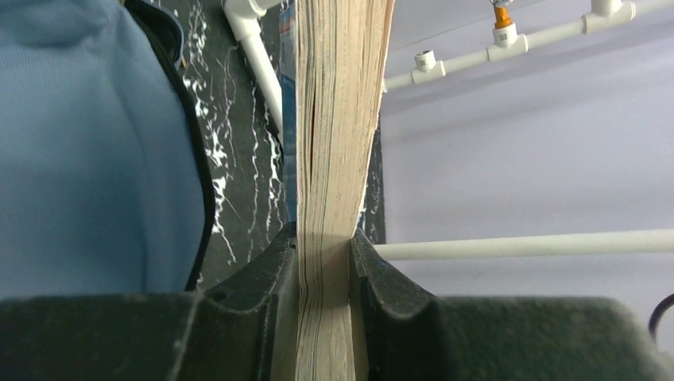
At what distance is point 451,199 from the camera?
76.7 cm

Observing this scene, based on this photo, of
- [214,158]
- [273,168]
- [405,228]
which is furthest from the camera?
[405,228]

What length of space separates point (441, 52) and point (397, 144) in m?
0.25

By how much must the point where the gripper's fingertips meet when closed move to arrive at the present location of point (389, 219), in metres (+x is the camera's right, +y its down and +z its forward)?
(0.146, 0.044, 0.685)

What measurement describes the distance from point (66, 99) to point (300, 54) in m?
0.14

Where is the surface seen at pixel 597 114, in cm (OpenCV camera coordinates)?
(50.4, -15.0, 64.1)

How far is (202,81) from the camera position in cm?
37.7

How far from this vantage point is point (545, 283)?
0.65 m

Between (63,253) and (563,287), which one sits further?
(563,287)

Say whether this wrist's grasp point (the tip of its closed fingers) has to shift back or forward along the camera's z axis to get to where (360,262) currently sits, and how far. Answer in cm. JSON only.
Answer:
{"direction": "back", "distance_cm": 4.7}

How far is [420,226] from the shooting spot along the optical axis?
79.5 centimetres

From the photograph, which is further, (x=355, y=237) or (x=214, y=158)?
(x=214, y=158)

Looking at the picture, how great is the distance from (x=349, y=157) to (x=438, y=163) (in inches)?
28.62

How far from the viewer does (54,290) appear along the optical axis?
156mm

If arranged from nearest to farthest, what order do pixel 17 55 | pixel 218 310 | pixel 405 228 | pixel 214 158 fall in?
pixel 218 310
pixel 17 55
pixel 214 158
pixel 405 228

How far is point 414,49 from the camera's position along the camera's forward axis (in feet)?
2.85

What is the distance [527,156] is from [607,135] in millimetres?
135

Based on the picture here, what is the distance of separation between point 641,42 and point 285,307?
83.9 cm

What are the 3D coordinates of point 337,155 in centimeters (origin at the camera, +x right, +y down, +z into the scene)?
(0.2, -1.2, 11.1)

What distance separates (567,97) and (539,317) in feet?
2.65

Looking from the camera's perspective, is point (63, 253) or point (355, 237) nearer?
point (355, 237)

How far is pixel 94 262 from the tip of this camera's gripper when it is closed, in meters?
0.12

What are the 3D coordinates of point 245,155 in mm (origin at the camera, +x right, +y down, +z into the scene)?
(-106, -48, 425)

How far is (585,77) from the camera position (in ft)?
2.16

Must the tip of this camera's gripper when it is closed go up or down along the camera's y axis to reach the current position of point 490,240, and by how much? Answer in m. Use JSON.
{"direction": "down", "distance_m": 0.044}

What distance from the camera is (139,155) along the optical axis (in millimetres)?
205

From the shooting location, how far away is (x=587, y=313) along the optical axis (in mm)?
32
